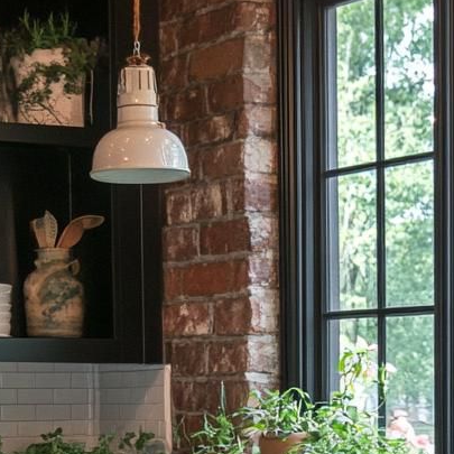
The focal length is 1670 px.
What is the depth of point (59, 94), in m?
4.375
